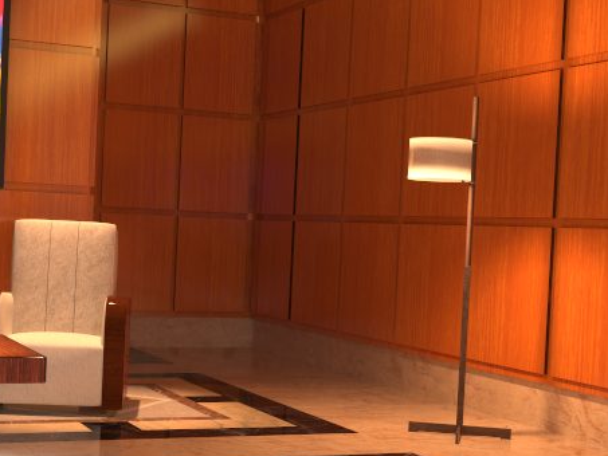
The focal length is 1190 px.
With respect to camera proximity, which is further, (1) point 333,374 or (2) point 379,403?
(1) point 333,374

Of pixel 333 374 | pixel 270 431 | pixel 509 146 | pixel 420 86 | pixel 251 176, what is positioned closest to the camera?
pixel 270 431

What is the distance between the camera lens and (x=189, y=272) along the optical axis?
9441mm

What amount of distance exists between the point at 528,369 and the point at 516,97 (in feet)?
4.77

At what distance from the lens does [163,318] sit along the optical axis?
9.41m

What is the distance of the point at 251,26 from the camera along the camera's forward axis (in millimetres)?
9628

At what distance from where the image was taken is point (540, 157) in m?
6.20

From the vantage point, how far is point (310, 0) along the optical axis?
351 inches

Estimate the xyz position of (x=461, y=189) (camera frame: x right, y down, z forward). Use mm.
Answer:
(900, -218, 6872)

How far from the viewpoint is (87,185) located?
22.5 ft

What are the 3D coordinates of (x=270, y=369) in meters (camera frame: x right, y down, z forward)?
(-0.23, 0.98, 8.23)

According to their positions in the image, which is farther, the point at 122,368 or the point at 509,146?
the point at 509,146

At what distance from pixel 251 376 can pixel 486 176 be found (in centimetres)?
218

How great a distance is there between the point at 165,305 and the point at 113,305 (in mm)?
3487

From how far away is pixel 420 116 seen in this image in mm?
7325

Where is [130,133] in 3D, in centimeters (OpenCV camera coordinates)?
(-134, -73, 922)

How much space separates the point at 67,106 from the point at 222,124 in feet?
9.24

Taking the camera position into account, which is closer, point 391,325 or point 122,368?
point 122,368

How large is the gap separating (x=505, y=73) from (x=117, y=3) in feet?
12.3

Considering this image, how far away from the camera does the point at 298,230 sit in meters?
8.87

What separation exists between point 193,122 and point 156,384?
2.89 meters

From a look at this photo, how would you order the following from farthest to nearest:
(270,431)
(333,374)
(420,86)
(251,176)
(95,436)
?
(251,176) > (333,374) > (420,86) > (270,431) > (95,436)

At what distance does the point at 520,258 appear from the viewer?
6314 millimetres
